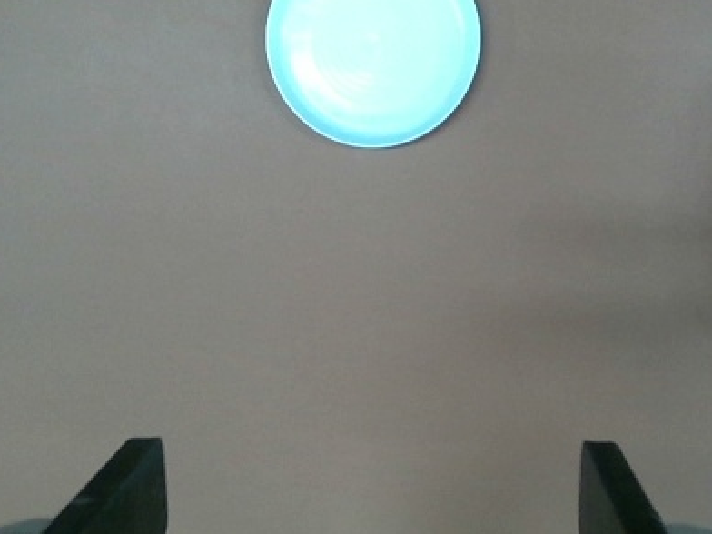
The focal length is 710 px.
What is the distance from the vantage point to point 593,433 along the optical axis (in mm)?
658

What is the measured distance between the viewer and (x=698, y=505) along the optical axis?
26.01 inches

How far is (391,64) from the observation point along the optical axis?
1.994 ft

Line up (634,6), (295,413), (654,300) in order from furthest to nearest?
(295,413) → (654,300) → (634,6)

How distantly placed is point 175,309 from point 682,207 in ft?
1.56

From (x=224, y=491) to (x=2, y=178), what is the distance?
361 millimetres

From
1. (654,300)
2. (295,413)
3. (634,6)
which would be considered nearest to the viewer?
(634,6)

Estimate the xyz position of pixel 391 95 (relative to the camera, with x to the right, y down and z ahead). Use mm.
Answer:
(32, -152, 613)

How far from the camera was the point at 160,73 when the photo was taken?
639 mm

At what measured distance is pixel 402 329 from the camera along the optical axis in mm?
659

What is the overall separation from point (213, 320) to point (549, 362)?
316 mm

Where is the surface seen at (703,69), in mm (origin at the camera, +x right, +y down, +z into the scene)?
(306, -173, 585)

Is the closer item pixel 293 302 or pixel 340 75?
pixel 340 75

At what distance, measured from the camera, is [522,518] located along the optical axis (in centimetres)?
68.2

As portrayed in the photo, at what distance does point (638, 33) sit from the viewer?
58.5 cm

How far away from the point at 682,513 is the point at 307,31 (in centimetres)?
56.9

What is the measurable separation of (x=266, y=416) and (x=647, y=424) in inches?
14.17

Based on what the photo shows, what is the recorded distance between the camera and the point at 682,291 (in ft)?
2.05

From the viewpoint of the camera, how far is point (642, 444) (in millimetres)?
655

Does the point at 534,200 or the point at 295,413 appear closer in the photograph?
the point at 534,200

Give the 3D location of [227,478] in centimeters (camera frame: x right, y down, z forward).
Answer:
(-12.2, 20.3, 70.7)

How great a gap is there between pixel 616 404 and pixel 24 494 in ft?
1.90

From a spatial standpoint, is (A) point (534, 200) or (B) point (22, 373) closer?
(A) point (534, 200)
